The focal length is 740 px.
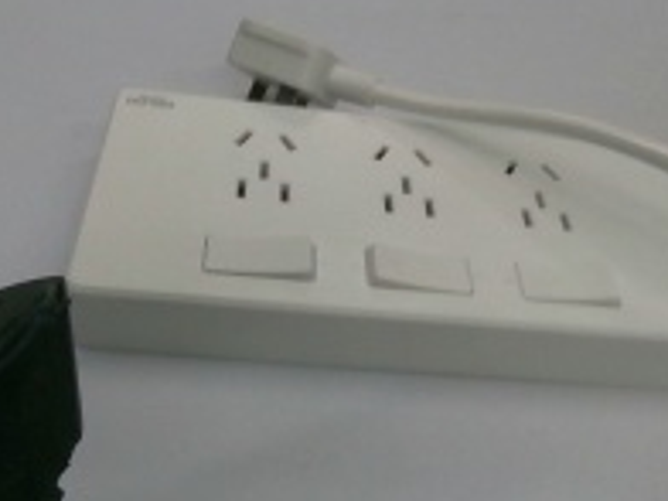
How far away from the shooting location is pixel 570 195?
9.48 inches

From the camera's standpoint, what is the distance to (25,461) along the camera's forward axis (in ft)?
0.254

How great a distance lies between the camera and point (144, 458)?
18.0 centimetres

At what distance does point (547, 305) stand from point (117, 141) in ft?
0.439

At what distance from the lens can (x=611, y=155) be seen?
0.855 feet

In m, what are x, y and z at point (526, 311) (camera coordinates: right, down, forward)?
(0.053, 0.017, 0.203)

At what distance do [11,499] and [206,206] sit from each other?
140 mm

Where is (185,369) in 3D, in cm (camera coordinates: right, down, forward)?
(-4.0, 3.2, 20.0)

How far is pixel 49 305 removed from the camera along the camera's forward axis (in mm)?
83

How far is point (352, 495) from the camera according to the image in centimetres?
18.3

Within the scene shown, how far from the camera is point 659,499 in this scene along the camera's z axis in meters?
0.197

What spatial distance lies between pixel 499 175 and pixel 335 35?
0.125m

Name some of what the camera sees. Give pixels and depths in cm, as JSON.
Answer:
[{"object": "strip", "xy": [400, 247], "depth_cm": 21.2}]

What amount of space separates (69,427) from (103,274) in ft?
0.341

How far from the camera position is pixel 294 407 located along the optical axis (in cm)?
19.8

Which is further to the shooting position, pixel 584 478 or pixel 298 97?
pixel 298 97

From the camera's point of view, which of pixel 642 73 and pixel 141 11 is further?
pixel 642 73

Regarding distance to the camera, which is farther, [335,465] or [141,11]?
[141,11]
